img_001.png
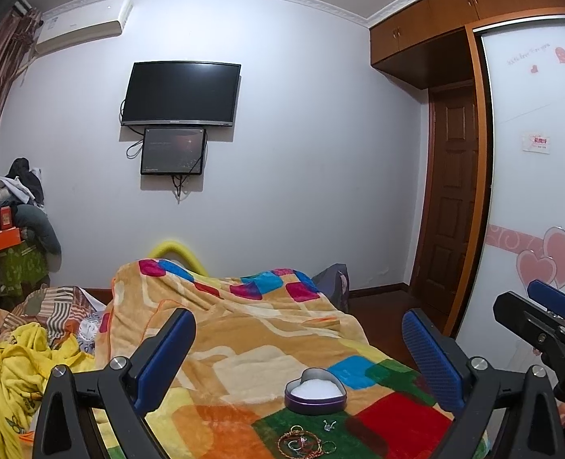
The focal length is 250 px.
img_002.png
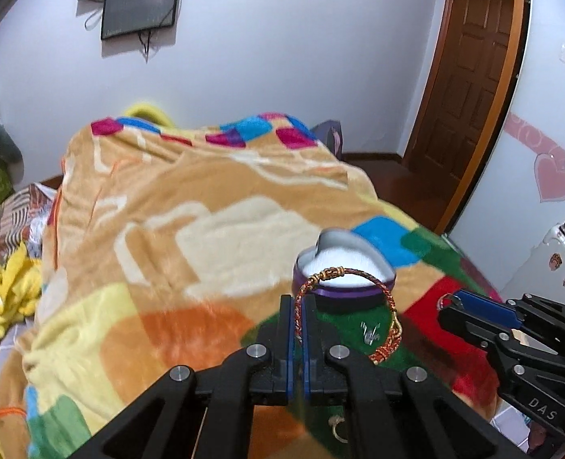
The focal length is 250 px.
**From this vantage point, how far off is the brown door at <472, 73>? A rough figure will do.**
1121 millimeters

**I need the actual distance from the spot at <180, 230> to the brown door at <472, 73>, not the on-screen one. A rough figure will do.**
2048 millimeters

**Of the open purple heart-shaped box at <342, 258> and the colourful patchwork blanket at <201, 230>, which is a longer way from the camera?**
the colourful patchwork blanket

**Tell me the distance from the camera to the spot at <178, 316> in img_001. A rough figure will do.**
100 millimeters

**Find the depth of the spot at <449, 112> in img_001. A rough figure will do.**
1634 millimeters

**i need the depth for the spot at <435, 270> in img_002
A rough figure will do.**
275 millimeters

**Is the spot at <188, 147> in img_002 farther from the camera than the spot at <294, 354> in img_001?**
yes

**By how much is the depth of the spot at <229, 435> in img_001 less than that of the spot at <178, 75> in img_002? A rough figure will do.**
830 millimeters

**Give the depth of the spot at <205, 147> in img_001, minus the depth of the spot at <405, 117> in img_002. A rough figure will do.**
-391 millimeters

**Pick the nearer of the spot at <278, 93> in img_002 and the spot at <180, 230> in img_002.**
the spot at <180, 230> in img_002

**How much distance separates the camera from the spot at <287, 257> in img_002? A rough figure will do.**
289 millimeters

